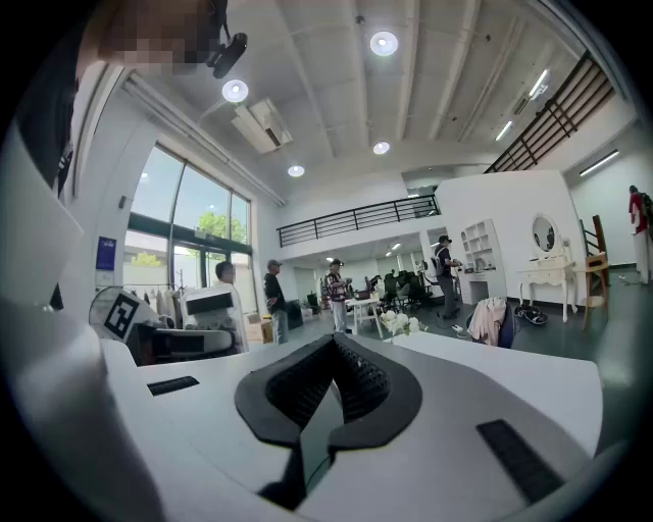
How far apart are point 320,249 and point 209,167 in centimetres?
417.6

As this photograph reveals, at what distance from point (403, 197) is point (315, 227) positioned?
11.213ft

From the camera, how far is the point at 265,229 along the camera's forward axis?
5107mm

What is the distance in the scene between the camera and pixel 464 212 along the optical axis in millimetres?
3244

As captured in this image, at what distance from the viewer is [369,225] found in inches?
205.41

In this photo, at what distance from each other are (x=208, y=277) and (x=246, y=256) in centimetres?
149.3

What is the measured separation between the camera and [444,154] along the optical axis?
4825mm

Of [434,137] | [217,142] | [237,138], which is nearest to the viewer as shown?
[217,142]

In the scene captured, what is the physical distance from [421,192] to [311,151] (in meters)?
5.11

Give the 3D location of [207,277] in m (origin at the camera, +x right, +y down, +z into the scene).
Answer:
(-2.849, 0.387, 2.981)

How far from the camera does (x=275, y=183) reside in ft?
18.94

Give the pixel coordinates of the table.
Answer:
(491, 357)

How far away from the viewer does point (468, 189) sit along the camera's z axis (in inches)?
112.94

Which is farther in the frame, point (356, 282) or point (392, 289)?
point (356, 282)

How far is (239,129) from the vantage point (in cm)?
285.4

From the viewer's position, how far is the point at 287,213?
586.8cm

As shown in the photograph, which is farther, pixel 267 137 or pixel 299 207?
pixel 299 207

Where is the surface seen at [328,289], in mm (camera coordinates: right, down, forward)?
(-70, 563, 3057)
